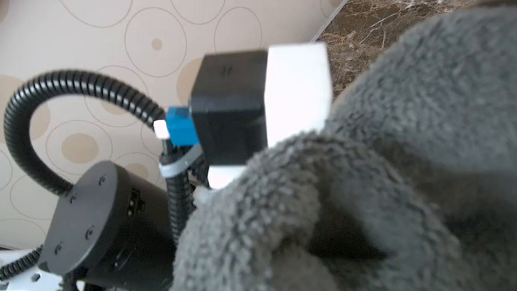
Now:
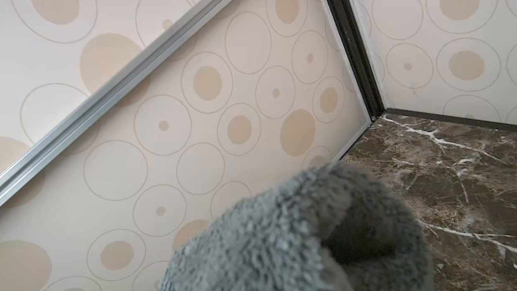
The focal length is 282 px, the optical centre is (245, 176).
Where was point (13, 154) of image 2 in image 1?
out of view
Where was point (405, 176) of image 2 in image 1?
out of view
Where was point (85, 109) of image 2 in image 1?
out of view
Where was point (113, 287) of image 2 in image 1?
[120, 134]
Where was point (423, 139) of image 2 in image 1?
out of view
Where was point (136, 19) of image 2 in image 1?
out of view
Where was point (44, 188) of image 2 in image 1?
[11, 5]
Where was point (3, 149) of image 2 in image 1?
out of view
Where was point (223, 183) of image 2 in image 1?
[226, 8]
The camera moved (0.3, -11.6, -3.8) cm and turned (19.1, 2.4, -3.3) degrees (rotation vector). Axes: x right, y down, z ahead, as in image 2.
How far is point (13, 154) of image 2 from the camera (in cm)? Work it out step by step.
Match in image 1: out of view, so can't triangulate
Depth by eye ≈ 42.3 cm
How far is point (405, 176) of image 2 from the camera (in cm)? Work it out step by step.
Match in image 1: out of view, so can't triangulate
Depth by eye ≈ 54.5 cm
